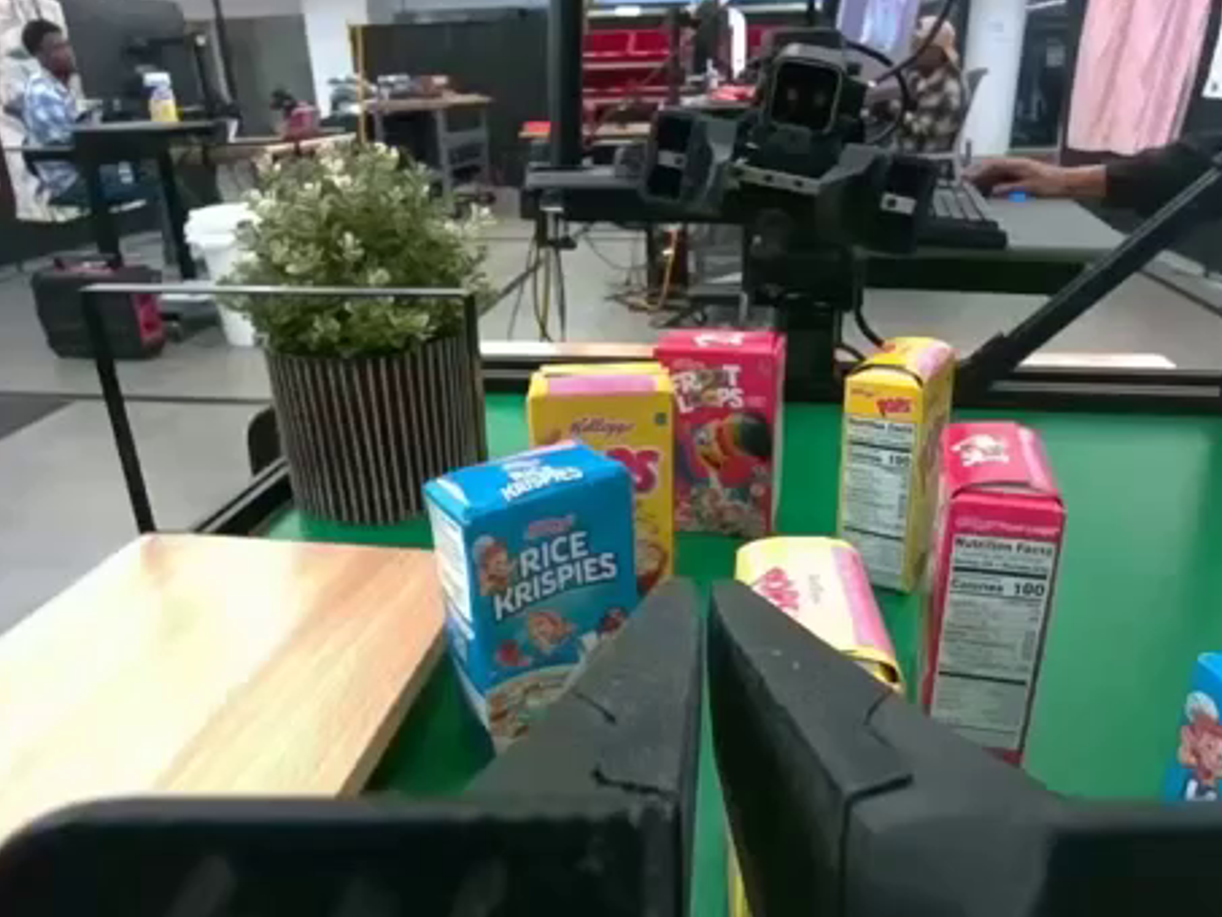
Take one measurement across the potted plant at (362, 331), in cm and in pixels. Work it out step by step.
Real size ≈ 23.3 cm
Opposite edges: (362, 146), (362, 521)
Size in the image = 521 − 146 = 375 px
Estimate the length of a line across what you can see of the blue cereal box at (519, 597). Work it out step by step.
Real size ≈ 7.8 cm
Opposite edges: (446, 609), (635, 579)
Size in the image = √((635 − 446)² + (609 − 579)²) = 191 px
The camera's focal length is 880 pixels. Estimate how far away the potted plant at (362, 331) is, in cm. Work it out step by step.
Distance = focal length × real size ÷ size in the image = 880 × 23.3 ÷ 375 = 54.7 cm
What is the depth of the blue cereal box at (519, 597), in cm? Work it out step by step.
Distance = focal length × real size ÷ size in the image = 880 × 7.8 ÷ 191 = 35.9 cm
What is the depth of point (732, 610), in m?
0.095
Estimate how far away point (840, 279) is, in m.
0.701
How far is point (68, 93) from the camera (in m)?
3.900
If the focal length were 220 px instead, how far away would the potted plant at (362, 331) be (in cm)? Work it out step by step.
Distance = focal length × real size ÷ size in the image = 220 × 23.3 ÷ 375 = 13.7 cm
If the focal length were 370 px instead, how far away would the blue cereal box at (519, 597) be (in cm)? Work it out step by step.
Distance = focal length × real size ÷ size in the image = 370 × 7.8 ÷ 191 = 15.1 cm
